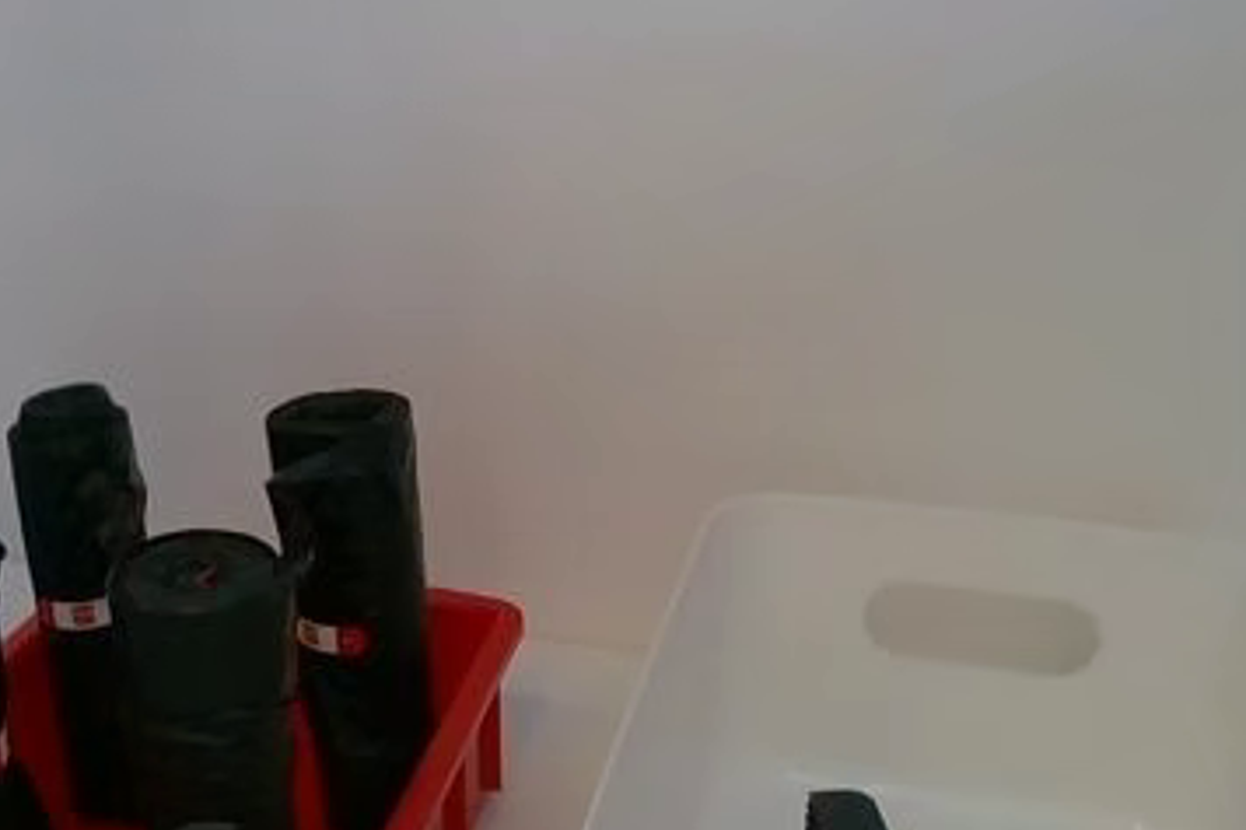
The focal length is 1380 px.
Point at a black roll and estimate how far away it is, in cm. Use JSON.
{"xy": [204, 597], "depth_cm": 33.5}
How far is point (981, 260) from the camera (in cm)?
51.7
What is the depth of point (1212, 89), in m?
0.473
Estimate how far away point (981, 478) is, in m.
0.549
